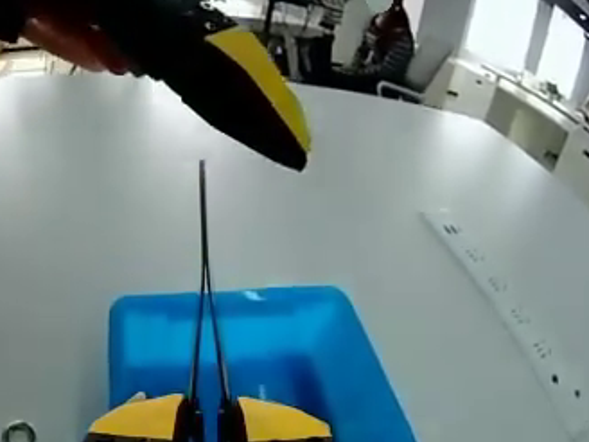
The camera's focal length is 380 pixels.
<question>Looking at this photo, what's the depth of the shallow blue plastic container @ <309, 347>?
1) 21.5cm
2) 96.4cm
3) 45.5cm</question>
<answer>1)</answer>
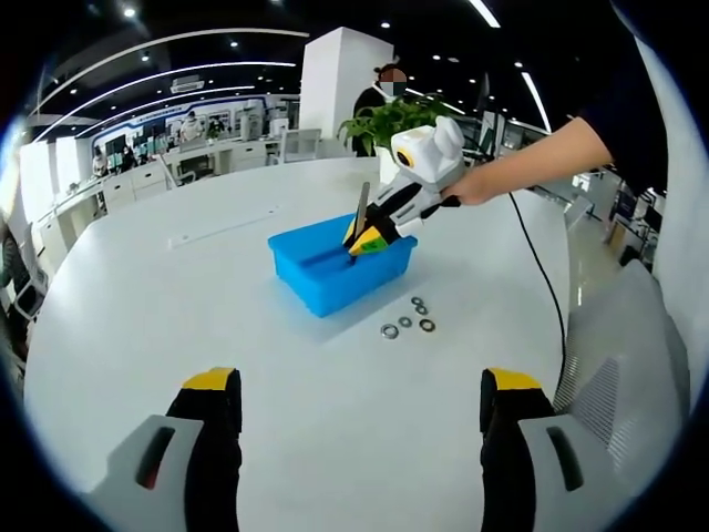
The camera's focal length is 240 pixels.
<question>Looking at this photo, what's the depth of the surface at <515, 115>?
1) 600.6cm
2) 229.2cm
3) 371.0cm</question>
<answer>3)</answer>
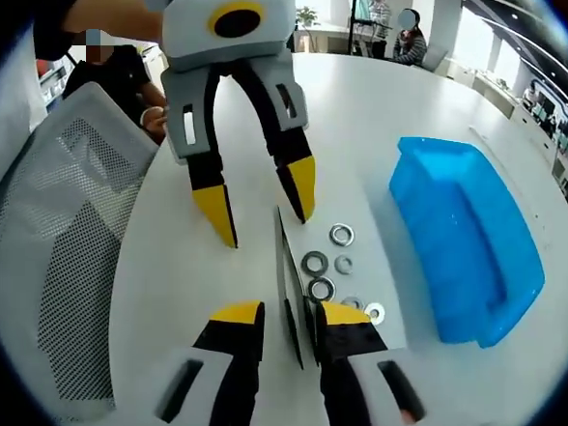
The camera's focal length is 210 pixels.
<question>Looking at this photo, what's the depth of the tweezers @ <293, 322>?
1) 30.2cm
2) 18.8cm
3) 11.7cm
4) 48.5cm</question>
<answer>3)</answer>
